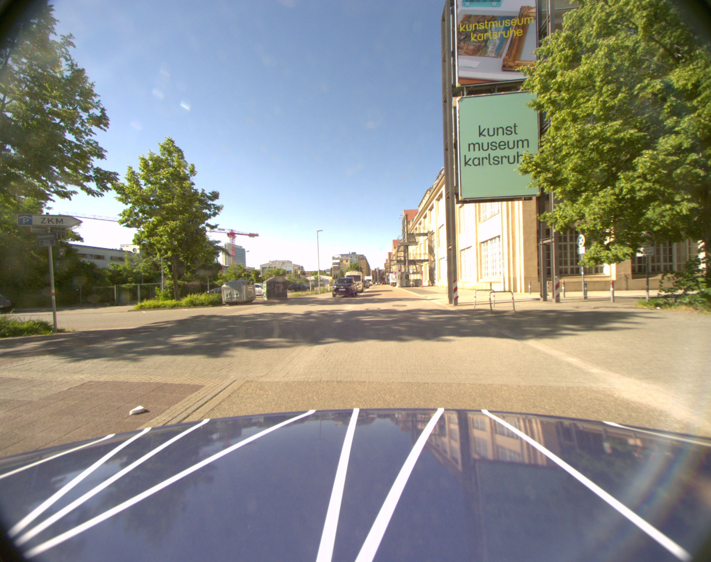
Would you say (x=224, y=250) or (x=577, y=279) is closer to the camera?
(x=577, y=279)

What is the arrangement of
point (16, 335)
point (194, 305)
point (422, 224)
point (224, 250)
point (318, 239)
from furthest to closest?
point (224, 250) > point (422, 224) > point (318, 239) > point (194, 305) > point (16, 335)

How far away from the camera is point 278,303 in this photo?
17.1 m

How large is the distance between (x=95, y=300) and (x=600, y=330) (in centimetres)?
4222

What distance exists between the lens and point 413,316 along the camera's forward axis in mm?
10549

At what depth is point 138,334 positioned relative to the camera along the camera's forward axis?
307 inches

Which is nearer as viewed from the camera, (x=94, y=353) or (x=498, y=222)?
(x=94, y=353)

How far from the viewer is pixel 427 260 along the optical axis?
49.7 m

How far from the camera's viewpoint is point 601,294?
17.1m

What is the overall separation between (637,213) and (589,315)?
361 cm

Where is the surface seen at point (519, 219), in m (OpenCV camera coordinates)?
(11.79, -4.65, 18.14)

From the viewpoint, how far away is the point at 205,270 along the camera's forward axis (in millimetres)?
48422

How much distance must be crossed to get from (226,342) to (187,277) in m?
45.0

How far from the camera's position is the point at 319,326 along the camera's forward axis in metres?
8.71

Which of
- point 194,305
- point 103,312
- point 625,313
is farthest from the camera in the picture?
point 103,312

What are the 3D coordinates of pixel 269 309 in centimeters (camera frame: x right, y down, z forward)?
(-474, 139, 1351)

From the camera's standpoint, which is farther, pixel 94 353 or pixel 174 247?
pixel 174 247

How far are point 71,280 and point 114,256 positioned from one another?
115 ft

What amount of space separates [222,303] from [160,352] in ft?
39.0

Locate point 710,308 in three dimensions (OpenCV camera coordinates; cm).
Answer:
(1119, 79, 790)

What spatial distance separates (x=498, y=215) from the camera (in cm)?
2068

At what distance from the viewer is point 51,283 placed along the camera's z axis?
82.1ft

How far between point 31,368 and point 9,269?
30.8 meters
